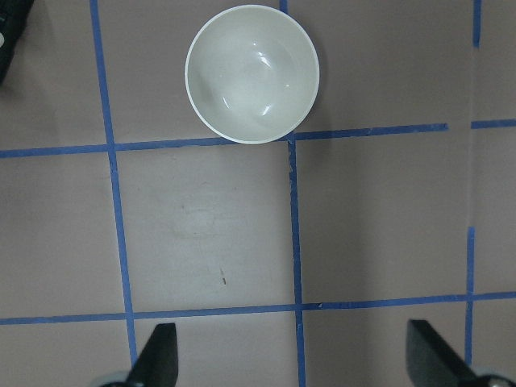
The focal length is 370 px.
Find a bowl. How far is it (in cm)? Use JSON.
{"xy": [251, 68], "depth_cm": 48.1}
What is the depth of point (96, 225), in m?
0.513
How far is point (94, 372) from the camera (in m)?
0.543
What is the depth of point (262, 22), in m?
0.431
